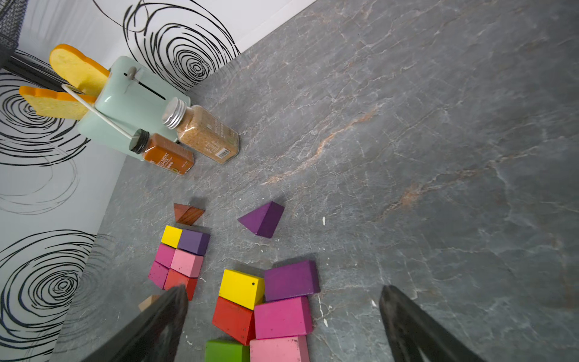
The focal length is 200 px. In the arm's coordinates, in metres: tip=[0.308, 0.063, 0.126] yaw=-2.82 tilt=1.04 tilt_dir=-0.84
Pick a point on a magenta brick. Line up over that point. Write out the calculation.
Magenta brick: pixel (282, 317)
Where the gripper would land: (359, 291)
Offset right in the image ≈ -0.074 m
Offset up in the image ≈ -0.023 m
Image right, in the arm's axes = (cos(yaw), sin(yaw)) = (cos(-2.82), sin(-2.82)) = (-0.949, -0.316)
Image up, in the arm's axes = (-sin(yaw), cos(yaw)) = (0.316, -0.949)
Move = offset right × image right + offset up × image up = -0.074 × (-0.949, -0.316) + (-0.023) × (0.316, -0.949) = (0.063, 0.045) m
Goal = tip + move = (0.308, 0.063) + (0.063, 0.045) = (0.371, 0.108) m
Distance to move = √(0.063² + 0.045²) = 0.077 m
Already lined up (within 0.02 m)? 0.077 ≥ 0.02, so no
